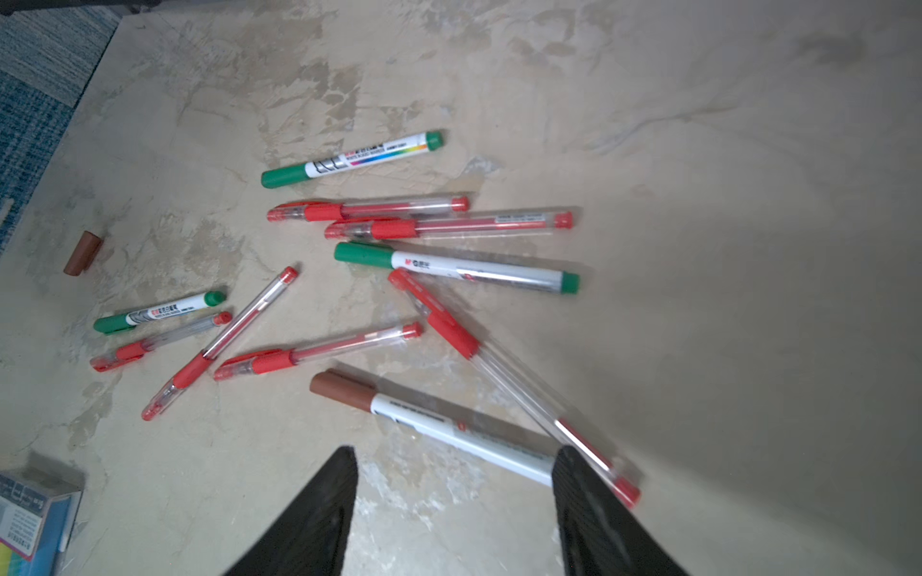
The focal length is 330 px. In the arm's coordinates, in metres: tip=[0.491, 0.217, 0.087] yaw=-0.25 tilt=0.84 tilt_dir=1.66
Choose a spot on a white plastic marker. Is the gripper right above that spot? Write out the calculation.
White plastic marker: at (376, 255)
Spot straight below the gripper: (496, 442)
Error right in the image ≈ -0.066 m
Error up in the image ≈ 0.093 m
Image right, in the arm's axes = (cos(yaw), sin(yaw)) = (cos(-0.25), sin(-0.25)) = (0.969, -0.247)
Image up, in the arm's axes = (-sin(yaw), cos(yaw)) = (0.247, 0.969)
Move = error right × image right + error up × image up = -0.066 × (0.969, -0.247) + 0.093 × (0.247, 0.969) = (-0.041, 0.106) m
New position = tip + move = (0.491, 0.217) + (-0.041, 0.106) = (0.450, 0.323) m
Length of the move = √((-0.041)² + 0.106²) = 0.114 m
Lined up (within 0.02 m)? 0.114 ≥ 0.02, so no
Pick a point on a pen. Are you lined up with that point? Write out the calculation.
Pen: at (174, 387)
Spot straight below the gripper: (496, 442)
Error right in the image ≈ -0.227 m
Error up in the image ≈ 0.026 m
Image right, in the arm's axes = (cos(yaw), sin(yaw)) = (cos(-0.25), sin(-0.25)) = (0.969, -0.247)
Image up, in the arm's axes = (-sin(yaw), cos(yaw)) = (0.247, 0.969)
Move = error right × image right + error up × image up = -0.227 × (0.969, -0.247) + 0.026 × (0.247, 0.969) = (-0.214, 0.081) m
New position = tip + move = (0.491, 0.217) + (-0.214, 0.081) = (0.277, 0.298) m
Length of the move = √((-0.214)² + 0.081²) = 0.229 m
Lined up (within 0.02 m)? 0.229 ≥ 0.02, so no
